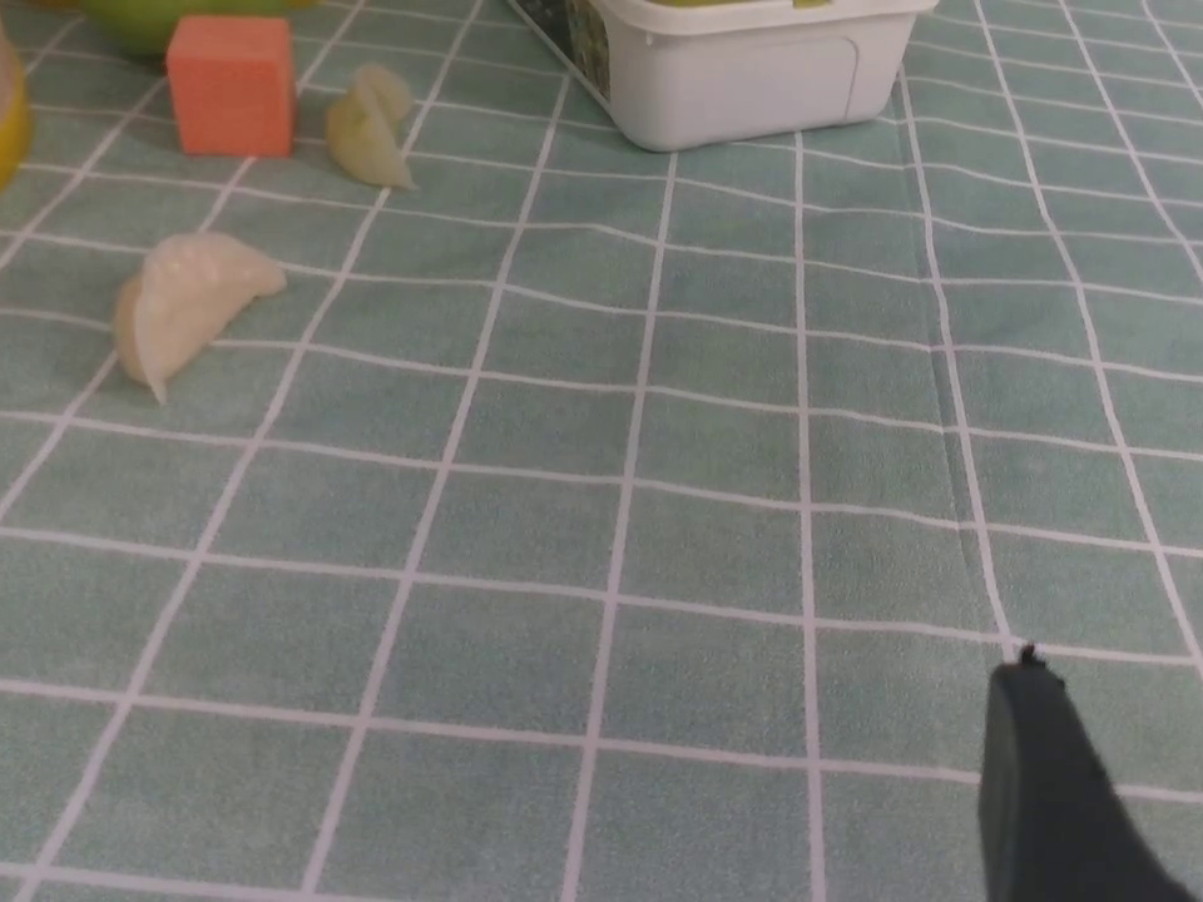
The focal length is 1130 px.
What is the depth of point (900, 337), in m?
0.363
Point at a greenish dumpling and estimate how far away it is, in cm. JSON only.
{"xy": [371, 125], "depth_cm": 38.9}
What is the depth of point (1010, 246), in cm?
41.2
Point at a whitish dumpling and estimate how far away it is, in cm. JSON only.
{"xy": [189, 301], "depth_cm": 30.9}
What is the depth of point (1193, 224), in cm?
43.8
